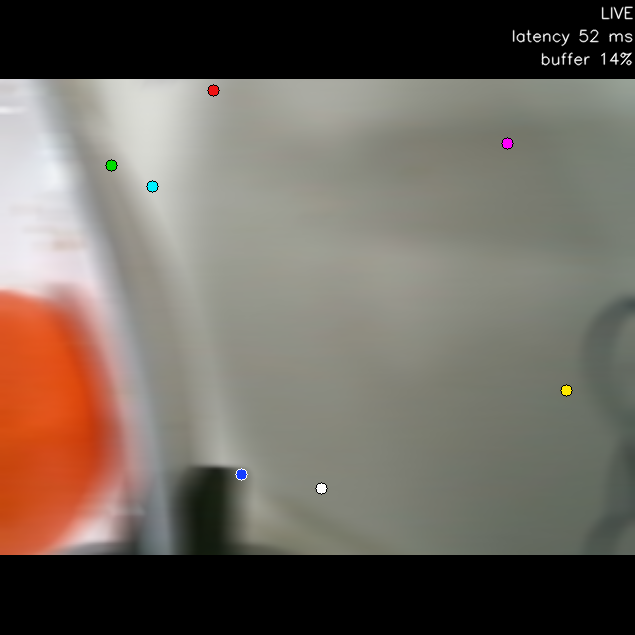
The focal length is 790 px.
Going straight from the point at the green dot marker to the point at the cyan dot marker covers 179 mm.
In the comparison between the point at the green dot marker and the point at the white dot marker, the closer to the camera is the point at the green dot marker.
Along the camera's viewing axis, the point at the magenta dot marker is 176 mm out.
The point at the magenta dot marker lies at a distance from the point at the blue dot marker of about 190 mm.
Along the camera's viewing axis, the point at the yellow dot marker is 182 mm out.
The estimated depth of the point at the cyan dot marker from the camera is 313 mm.
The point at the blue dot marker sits 320 mm from the camera.
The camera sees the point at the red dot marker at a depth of 261 mm.
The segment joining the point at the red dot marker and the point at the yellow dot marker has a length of 151 mm.
